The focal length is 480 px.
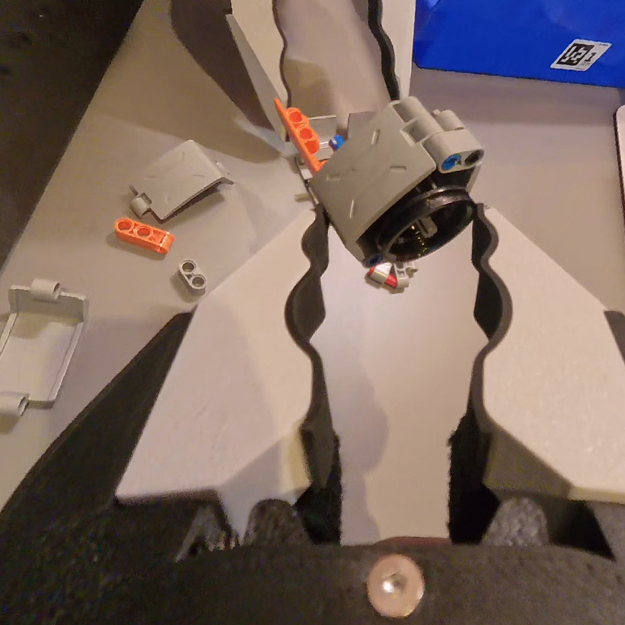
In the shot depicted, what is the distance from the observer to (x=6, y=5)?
9.15 inches

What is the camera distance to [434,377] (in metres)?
0.237

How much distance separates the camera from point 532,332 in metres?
0.082

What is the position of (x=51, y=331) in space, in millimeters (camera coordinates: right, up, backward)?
(-97, -5, -207)

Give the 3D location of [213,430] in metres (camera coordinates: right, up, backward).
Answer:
(-0.013, -0.016, -0.076)

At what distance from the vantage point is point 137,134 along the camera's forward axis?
24.7 centimetres

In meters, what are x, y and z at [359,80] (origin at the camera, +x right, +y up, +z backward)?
(0.031, 0.153, -0.298)

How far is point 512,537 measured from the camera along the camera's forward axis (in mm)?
57

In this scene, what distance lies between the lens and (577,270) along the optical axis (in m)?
0.284

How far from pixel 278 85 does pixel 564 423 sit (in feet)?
0.693

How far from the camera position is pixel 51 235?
8.73 inches

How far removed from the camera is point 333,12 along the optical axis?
1.035 feet

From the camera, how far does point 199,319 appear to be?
0.095 meters

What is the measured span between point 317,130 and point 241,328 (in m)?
0.193
